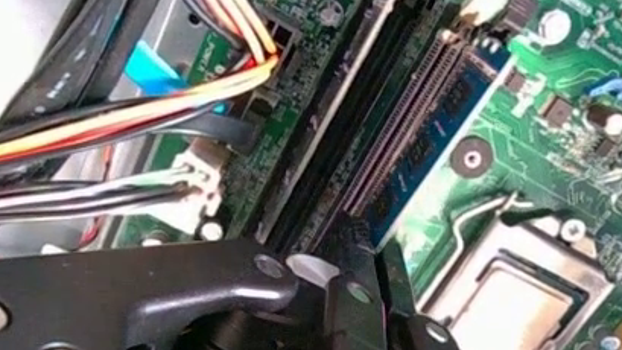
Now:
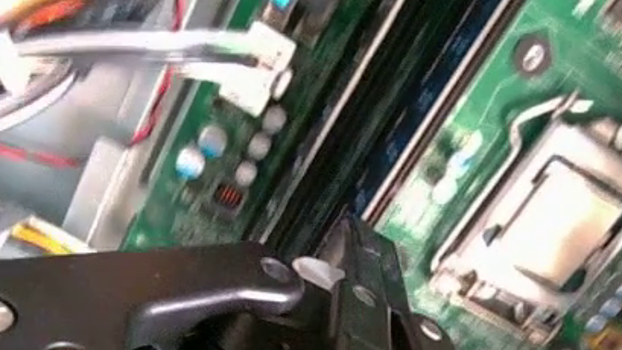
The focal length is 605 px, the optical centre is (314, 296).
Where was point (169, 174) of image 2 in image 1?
hidden
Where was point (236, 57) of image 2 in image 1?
[164, 186]
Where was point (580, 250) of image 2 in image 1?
[531, 339]
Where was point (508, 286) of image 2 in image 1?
out of view
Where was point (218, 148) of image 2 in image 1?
hidden
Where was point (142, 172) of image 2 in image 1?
hidden
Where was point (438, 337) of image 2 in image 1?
on the gripper
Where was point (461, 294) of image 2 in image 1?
out of view
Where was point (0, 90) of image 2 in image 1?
out of view
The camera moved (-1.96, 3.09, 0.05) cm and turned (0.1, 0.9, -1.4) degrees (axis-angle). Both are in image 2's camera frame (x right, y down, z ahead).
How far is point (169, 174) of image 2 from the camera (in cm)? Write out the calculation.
Same point in image 1: hidden, so can't triangulate
Depth ≈ 18.9 cm
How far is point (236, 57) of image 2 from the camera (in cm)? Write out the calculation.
Same point in image 1: (164, 186)
Lens distortion: small
With the camera's turn undone = (164, 186) rotated by (-0.1, -0.9, 1.4) degrees = (157, 183)
Parallax in y = 183 - 57 = 126 px
Pixels from centre = 183 - 296 = -113 px
Depth = (focal length · move down - pixels from centre · move ahead) / parallax = (605 · 3.09 - (-113) · 0.05) / 126 = (1869.45 - (-5.65)) / 126 = 1875.1 / 126 = 14.9 cm
